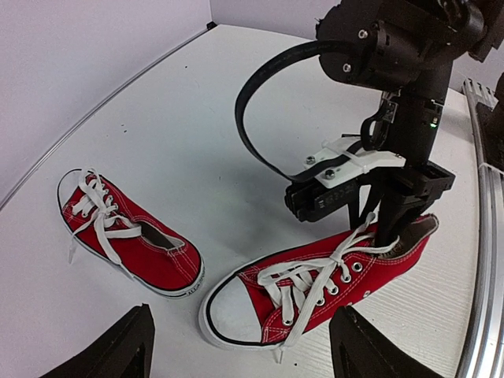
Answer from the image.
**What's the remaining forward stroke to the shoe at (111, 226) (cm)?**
The shoe at (111, 226): 15.1 centimeters.

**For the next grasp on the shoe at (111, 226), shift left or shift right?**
Left, I think.

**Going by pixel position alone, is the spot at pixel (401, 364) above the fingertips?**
No.

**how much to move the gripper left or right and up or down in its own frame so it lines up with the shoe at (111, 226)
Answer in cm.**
Move the gripper 14.3 centimeters to the left and 6.4 centimeters down.

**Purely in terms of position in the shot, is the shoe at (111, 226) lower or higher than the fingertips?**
The shoe at (111, 226) is higher in the shot.

